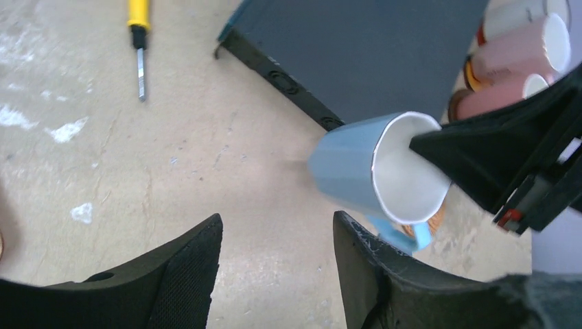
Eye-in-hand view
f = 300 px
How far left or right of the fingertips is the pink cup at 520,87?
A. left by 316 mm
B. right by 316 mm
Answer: B
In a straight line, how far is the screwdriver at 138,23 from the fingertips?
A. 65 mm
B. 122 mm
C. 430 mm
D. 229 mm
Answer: D
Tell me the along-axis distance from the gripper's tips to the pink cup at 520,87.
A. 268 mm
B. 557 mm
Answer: A
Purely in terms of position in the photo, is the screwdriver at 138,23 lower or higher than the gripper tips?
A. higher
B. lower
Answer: A
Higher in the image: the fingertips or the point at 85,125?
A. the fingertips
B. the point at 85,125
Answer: B
